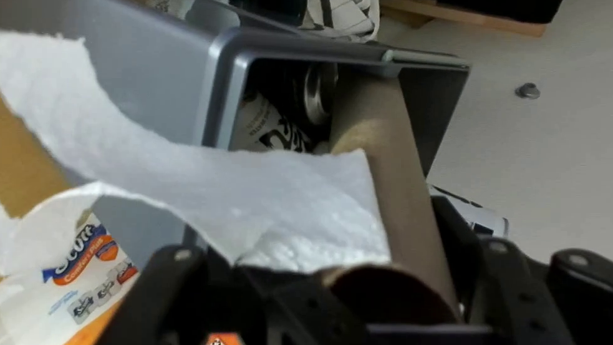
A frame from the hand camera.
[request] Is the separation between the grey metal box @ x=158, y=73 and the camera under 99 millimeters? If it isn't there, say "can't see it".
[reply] no
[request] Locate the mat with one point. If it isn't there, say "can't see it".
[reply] can't see it
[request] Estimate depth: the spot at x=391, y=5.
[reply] 1483 millimeters
